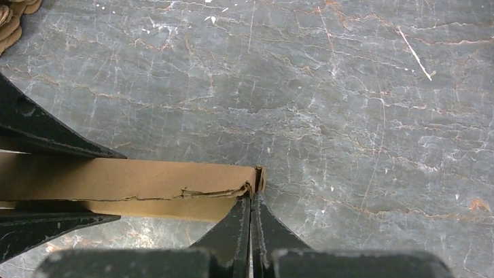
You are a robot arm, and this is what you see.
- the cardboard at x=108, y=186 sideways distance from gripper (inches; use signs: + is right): -2.8
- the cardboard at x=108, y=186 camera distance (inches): 5.7
